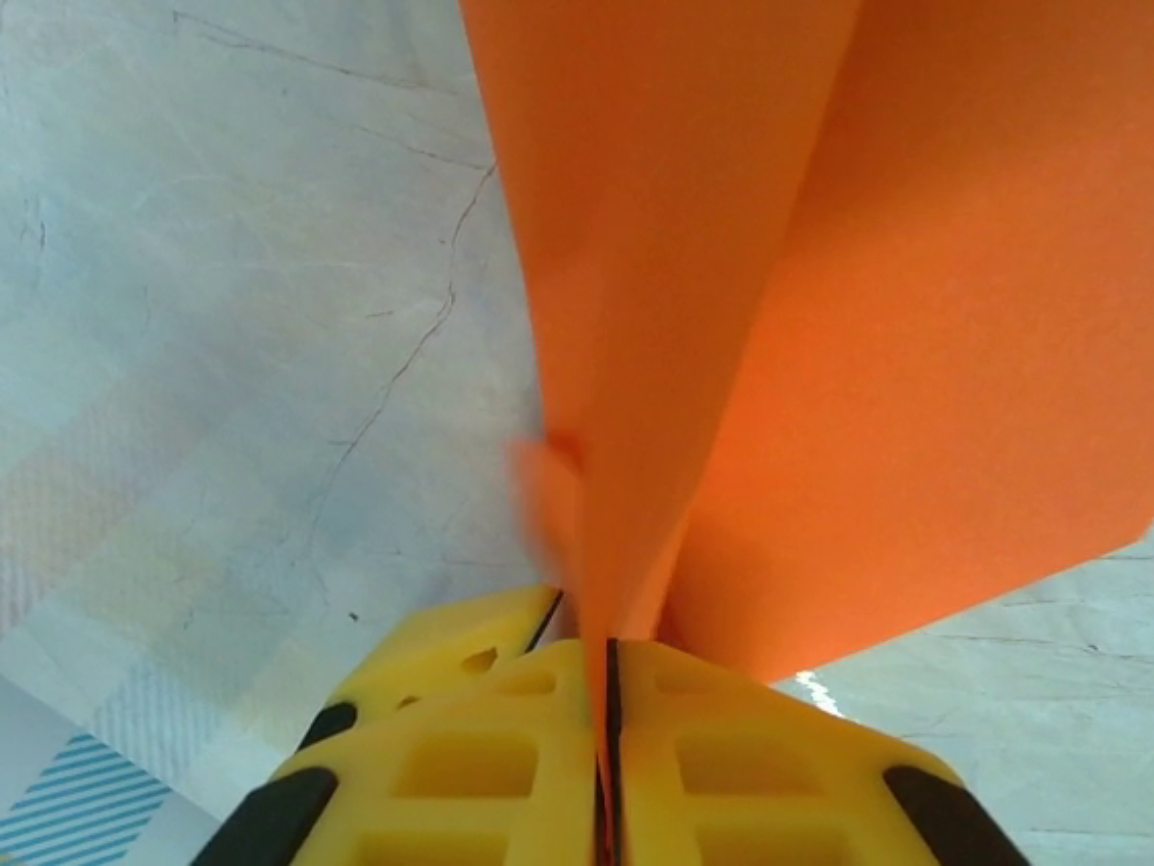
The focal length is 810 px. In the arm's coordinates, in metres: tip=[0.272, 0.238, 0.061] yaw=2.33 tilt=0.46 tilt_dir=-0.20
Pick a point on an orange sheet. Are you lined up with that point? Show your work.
Orange sheet: pixel (879, 172)
Where the gripper would land: (716, 422)
Error right in the image ≈ 0.016 m
Error up in the image ≈ 0.043 m
Image right, in the arm's axes = (cos(yaw), sin(yaw)) = (cos(2.33), sin(2.33)) = (-0.688, 0.725)
Image up, in the arm's axes = (-sin(yaw), cos(yaw)) = (-0.725, -0.688)
Move = error right × image right + error up × image up = 0.016 × (-0.688, 0.725) + 0.043 × (-0.725, -0.688) = (-0.042, -0.018) m
New position = tip + move = (0.272, 0.238) + (-0.042, -0.018) = (0.230, 0.220) m
Length of the move = √((-0.042)² + (-0.018)²) = 0.046 m
Lined up (within 0.02 m)? 0.046 ≥ 0.02, so no
